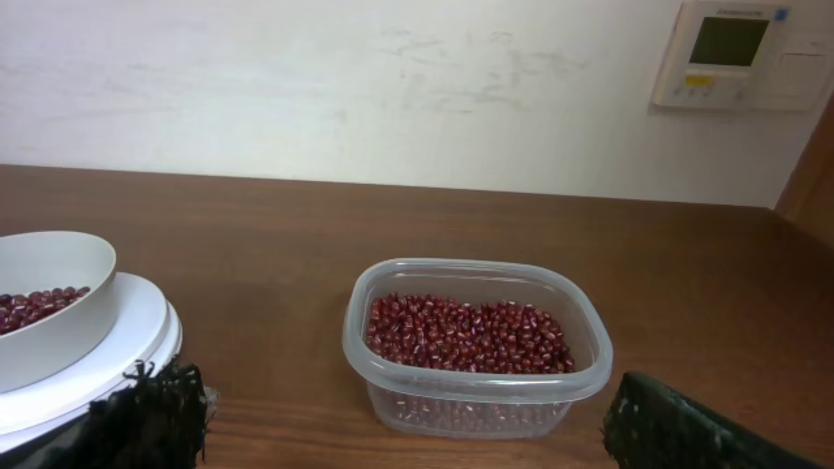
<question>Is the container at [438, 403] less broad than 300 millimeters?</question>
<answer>Yes</answer>
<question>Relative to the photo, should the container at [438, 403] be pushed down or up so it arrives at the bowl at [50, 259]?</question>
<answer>Up</answer>
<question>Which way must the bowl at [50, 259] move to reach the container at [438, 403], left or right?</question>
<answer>Right</answer>
